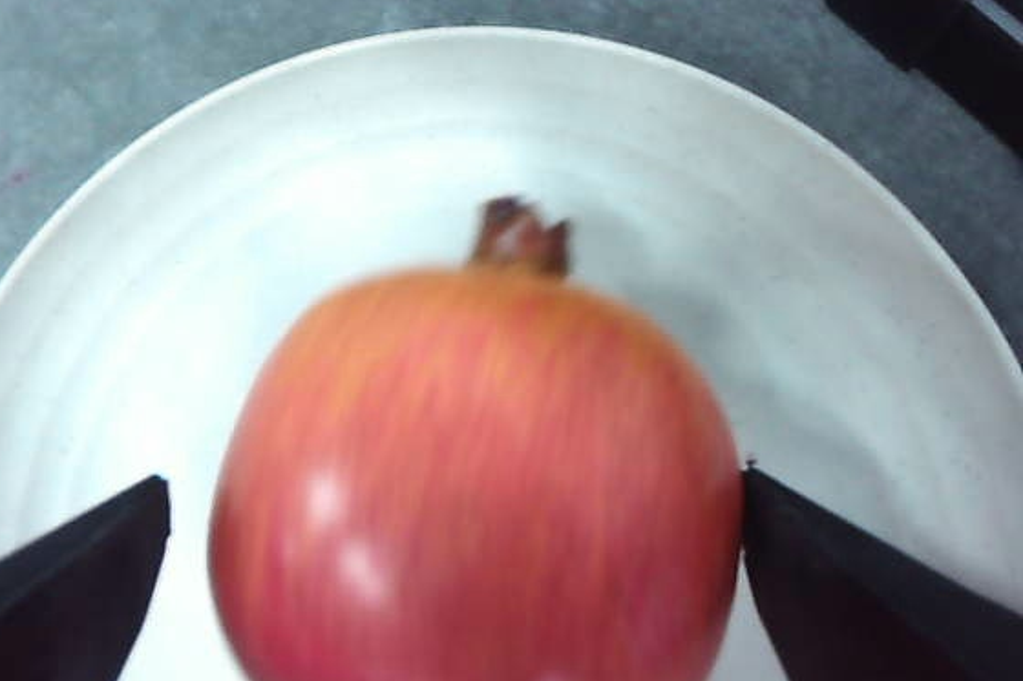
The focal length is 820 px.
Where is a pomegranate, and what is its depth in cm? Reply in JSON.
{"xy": [481, 495], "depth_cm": 8.9}
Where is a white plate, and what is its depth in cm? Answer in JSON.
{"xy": [348, 159], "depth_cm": 17.1}
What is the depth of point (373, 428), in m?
0.094
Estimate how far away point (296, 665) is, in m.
0.090
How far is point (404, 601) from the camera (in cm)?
8.6
